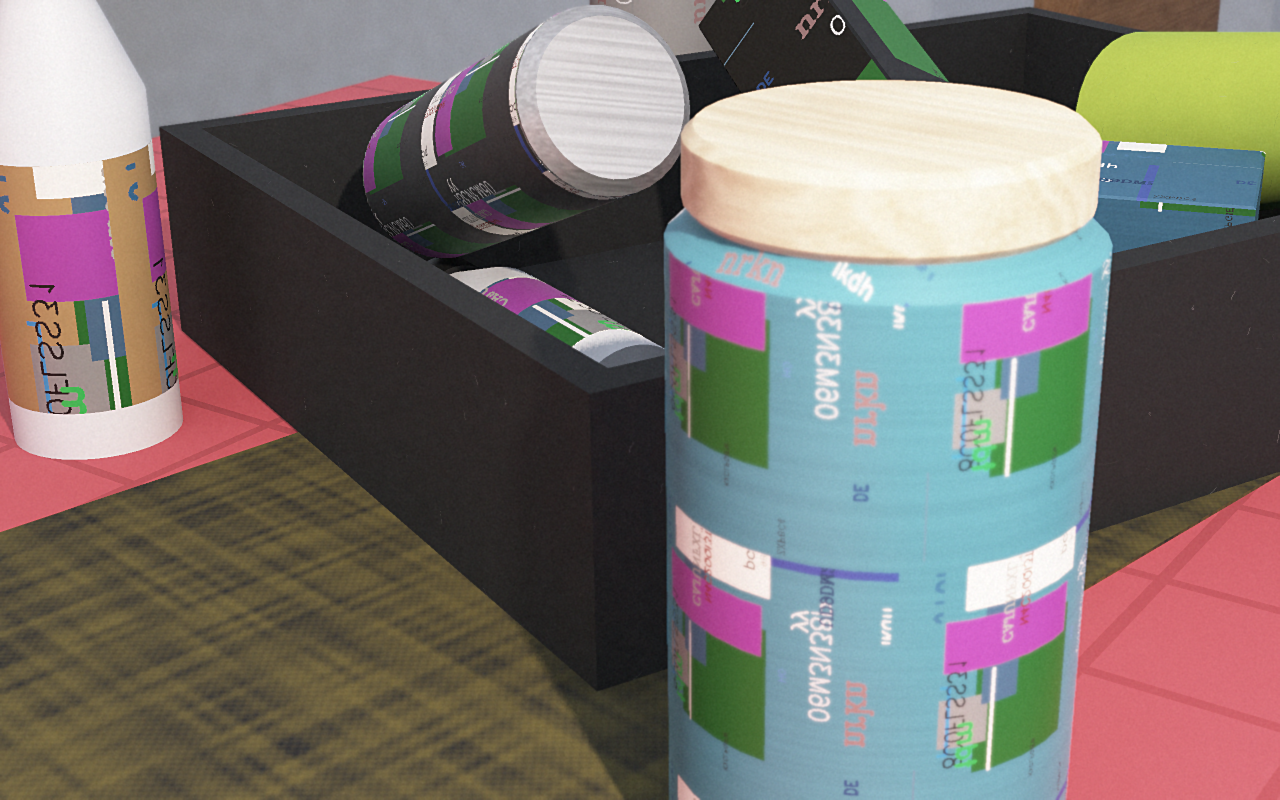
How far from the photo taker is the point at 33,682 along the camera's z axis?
0.445m

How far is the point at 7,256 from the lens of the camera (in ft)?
1.806

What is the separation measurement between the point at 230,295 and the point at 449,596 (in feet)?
0.595

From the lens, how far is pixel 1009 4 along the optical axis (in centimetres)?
364.8

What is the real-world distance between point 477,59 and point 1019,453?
3.893 m

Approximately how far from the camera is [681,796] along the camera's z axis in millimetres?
357

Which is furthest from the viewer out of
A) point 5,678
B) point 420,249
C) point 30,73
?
point 420,249

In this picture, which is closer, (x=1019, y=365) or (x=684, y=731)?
(x=1019, y=365)

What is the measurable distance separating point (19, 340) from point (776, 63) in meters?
0.247

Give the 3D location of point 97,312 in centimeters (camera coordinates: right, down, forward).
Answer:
(-16.1, -2.6, 55.6)

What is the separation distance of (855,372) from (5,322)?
0.348 m

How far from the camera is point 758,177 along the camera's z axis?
29.8 cm

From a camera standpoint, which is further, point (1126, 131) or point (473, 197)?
point (1126, 131)

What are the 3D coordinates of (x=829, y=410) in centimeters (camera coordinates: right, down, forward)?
(3.1, 0.2, 30.2)

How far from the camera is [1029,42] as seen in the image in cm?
82.8

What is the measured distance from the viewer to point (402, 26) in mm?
4140

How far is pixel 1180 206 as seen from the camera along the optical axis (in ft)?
1.876
